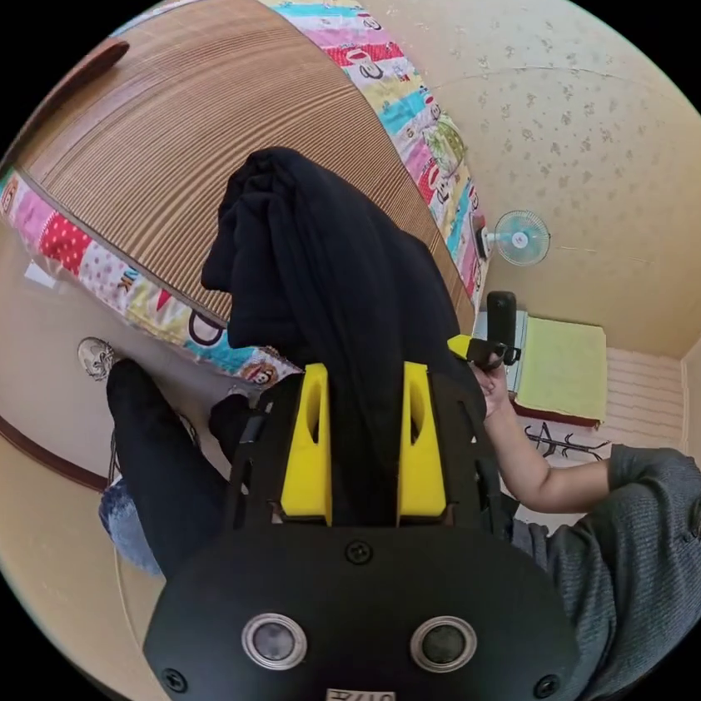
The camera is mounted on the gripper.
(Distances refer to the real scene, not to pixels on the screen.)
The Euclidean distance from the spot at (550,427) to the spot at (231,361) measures 8.0 ft.
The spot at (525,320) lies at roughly 6.0 ft from the camera.
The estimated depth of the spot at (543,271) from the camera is 4.7 ft.
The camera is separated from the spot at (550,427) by 5.1 ft.
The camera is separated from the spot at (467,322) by 3.8 ft.
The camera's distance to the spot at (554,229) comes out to 3.6 ft.
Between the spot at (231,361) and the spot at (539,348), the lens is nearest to the spot at (231,361).
